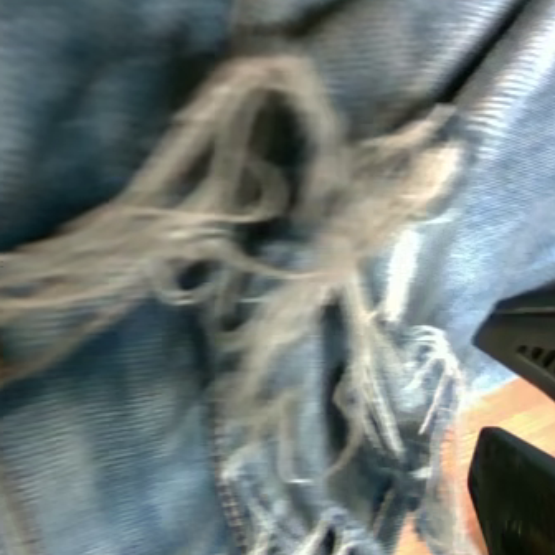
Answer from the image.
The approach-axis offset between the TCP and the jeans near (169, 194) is 1.2in.
